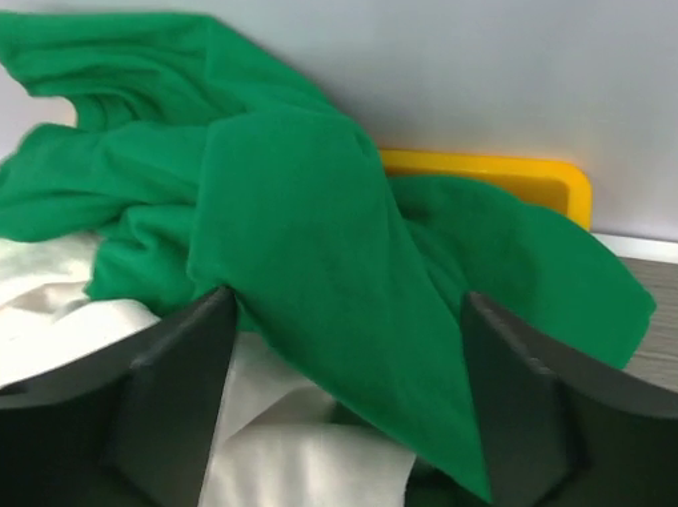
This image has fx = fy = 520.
[INFO] proximity winner the white shirt near (7,308) vs the bright green shirt near (288,188): the bright green shirt
[INFO] nearest to cam (point (112,209)|point (352,112)): point (112,209)
[INFO] the white shirt near (7,308) → the yellow tray near (493,169) length: 24.0 cm
[INFO] farther item, the yellow tray near (493,169) vs point (149,232): the yellow tray near (493,169)
